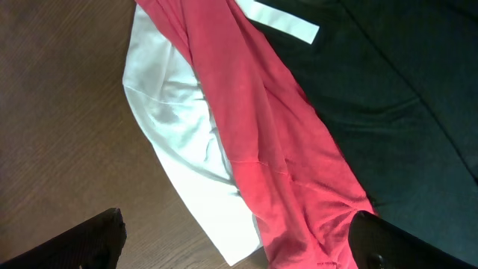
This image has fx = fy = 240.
The black cloth at [384, 71] is the target. How far do I shift sideways and vertically to align? I need it in cm.
12.1 cm right, 3.6 cm up

Quick one: lateral offset from the jaws to the red garment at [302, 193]? I need it in cm.
6.1 cm right

What is the projected distance from the fingertips to the red garment along the approach direction? I need it in cm.
11.1 cm

how far is the black cloth at [384, 71] in front of gripper along the direction its pointing
I need it in cm.
13.0 cm

